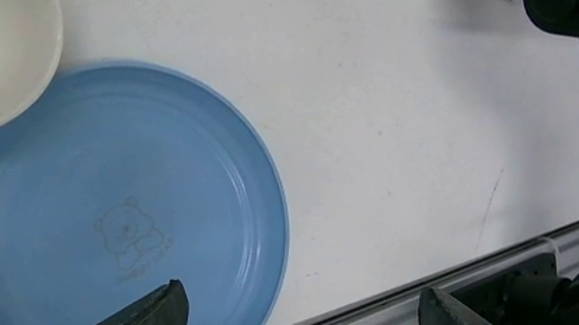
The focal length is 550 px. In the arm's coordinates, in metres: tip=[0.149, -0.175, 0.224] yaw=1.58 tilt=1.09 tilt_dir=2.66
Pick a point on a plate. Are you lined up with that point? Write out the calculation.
Plate: pixel (132, 184)
Going straight down, the gripper lands at: (63, 264)
Error right in the image ≈ 0.039 m
Error up in the image ≈ 0.049 m
Image right, in the arm's axes = (cos(yaw), sin(yaw)) = (cos(1.58), sin(1.58)) = (-0.009, 1.000)
Image up, in the arm's axes = (-sin(yaw), cos(yaw)) = (-1.000, -0.009)
Move = error right × image right + error up × image up = 0.039 × (-0.009, 1.000) + 0.049 × (-1.000, -0.009) = (-0.049, 0.039) m
Goal = tip + move = (0.149, -0.175) + (-0.049, 0.039) = (0.100, -0.136) m
Length of the move = √((-0.049)² + 0.039²) = 0.063 m
Lined up (within 0.02 m)? 0.063 ≥ 0.02, so no
